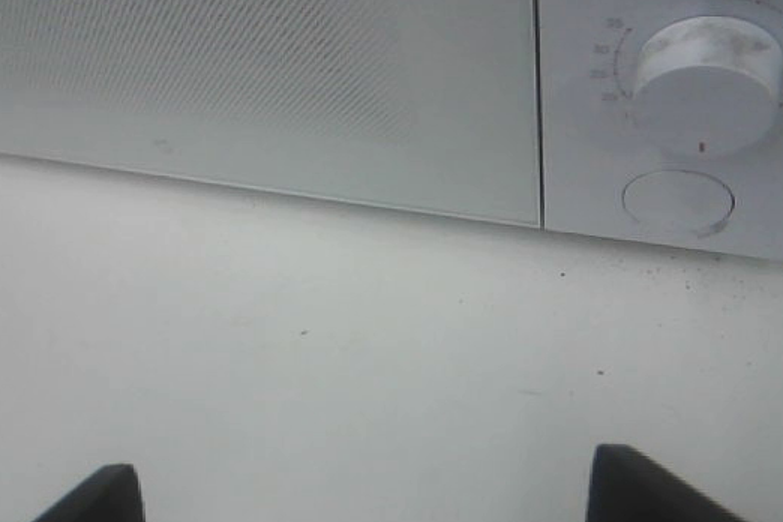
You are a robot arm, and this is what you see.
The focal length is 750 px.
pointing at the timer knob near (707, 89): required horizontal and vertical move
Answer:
91 millimeters to the right and 57 millimeters up
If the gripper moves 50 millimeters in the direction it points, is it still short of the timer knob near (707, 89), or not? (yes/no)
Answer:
yes
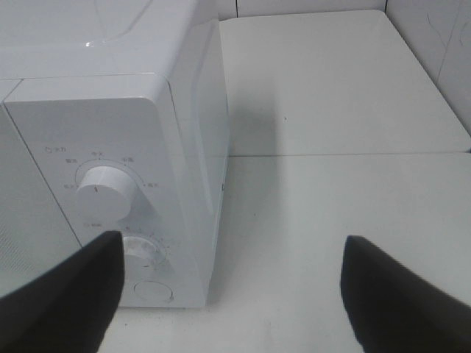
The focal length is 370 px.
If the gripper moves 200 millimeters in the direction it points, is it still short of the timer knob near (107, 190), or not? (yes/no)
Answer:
no
